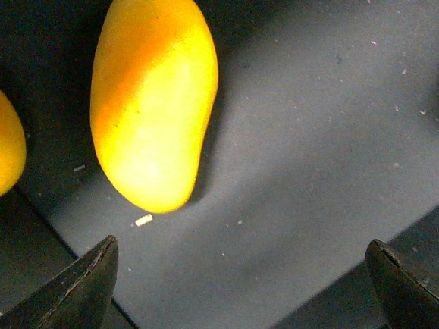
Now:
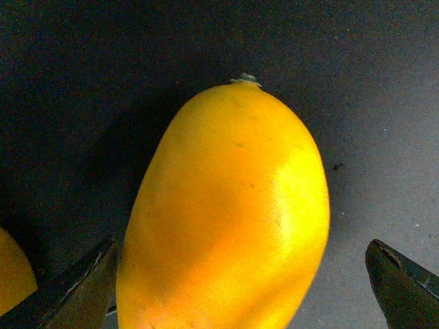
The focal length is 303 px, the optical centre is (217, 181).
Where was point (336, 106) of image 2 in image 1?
[243, 28]
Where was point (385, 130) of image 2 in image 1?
[273, 45]
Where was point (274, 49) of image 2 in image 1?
out of view
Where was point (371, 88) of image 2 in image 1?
[265, 18]
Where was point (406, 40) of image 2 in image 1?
out of view
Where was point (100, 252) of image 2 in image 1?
on the gripper
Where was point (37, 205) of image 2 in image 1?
[39, 85]
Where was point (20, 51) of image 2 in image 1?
out of view
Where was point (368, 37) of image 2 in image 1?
out of view
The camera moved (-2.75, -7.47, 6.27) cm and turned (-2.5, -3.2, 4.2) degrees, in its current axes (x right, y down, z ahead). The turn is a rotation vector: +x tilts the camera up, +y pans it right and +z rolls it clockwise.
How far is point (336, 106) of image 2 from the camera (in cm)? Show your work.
In image 1: (243, 28)
Lens distortion: small
Corrected for the turn = (243, 28) rotated by (2.5, 3.2, -4.2) degrees = (249, 8)
Shift in y = 8 − 106 = -98 px
Pixels from centre = 8 − 181 = -173 px
Depth = (focal length × move down − pixels from centre × move ahead) ÷ shift = (303 × (-7.47) − (-173) × 6.27) ÷ (-98) = (-2263.41 − (-1084.71)) ÷ (-98) = -1178.7 ÷ (-98) = 12.0 cm
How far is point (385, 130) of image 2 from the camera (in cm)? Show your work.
In image 1: (273, 45)
Lens distortion: small
Corrected for the turn = (273, 45) rotated by (2.5, 3.2, -4.2) degrees = (281, 23)
Shift in y = 23 − 130 = -107 px
Pixels from centre = 23 − 181 = -158 px
Depth = (focal length × move down − pixels from centre × move ahead) ÷ shift = (303 × (-7.47) − (-158) × 6.27) ÷ (-107) = (-2263.41 − (-990.66)) ÷ (-107) = -1272.75 ÷ (-107) = 11.9 cm
